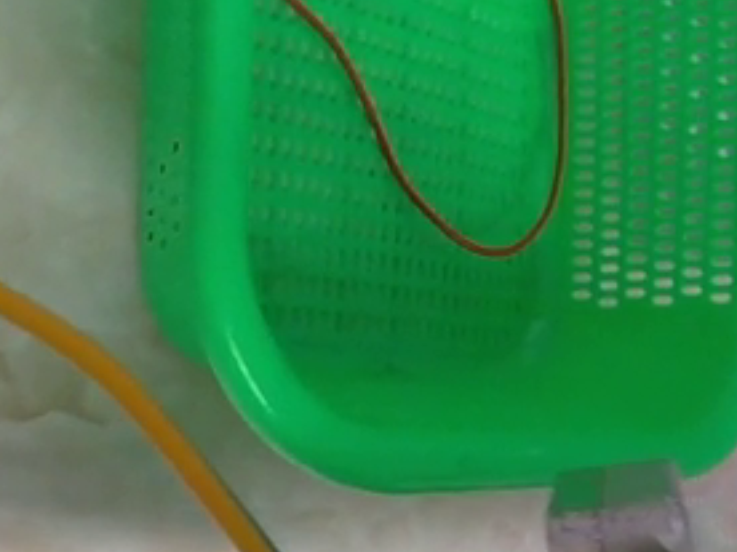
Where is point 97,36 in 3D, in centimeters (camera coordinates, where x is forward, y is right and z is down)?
(33.7, -8.3, -7.3)

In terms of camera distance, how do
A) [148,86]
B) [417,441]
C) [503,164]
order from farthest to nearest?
[503,164] > [148,86] > [417,441]

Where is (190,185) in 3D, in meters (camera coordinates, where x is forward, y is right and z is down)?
(0.245, -0.040, -0.020)

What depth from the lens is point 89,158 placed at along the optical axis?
331 mm

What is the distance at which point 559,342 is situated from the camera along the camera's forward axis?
1.467ft

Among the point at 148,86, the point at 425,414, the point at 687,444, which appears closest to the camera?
the point at 425,414

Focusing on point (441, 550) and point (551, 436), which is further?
point (441, 550)

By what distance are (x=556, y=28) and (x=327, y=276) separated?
0.546 ft

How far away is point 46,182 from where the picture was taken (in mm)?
321

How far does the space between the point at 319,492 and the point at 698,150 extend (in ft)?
0.67

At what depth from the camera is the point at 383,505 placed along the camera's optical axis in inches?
15.66

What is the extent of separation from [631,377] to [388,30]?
164 mm

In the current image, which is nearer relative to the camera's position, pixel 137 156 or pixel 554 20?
pixel 137 156

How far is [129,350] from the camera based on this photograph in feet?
1.09

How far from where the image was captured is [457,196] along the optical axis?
430 mm

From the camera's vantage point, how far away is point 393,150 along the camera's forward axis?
1.343 feet

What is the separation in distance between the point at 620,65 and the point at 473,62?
0.217 ft

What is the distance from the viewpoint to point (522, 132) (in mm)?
459

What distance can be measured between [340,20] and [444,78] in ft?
0.18

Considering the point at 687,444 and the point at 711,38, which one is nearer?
the point at 687,444

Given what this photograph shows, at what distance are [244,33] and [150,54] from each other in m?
0.10

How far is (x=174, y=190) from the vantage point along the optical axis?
296 millimetres

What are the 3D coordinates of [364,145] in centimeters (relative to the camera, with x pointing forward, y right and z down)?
(40.1, -0.1, -4.7)
